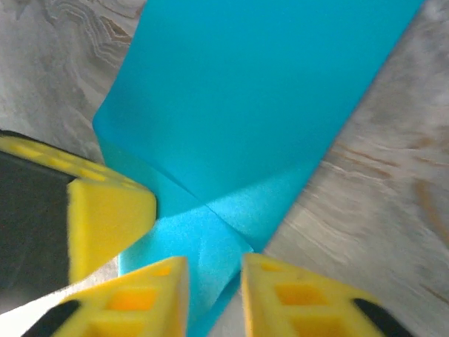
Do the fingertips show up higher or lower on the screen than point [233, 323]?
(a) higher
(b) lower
(a)
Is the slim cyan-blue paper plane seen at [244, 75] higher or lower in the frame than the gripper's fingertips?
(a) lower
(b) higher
(b)
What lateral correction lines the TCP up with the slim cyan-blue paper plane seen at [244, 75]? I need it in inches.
0.4 inches right.
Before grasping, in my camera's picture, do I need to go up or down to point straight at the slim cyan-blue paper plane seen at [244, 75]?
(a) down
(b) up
(b)
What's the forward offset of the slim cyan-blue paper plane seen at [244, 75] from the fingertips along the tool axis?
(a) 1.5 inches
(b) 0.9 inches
(a)
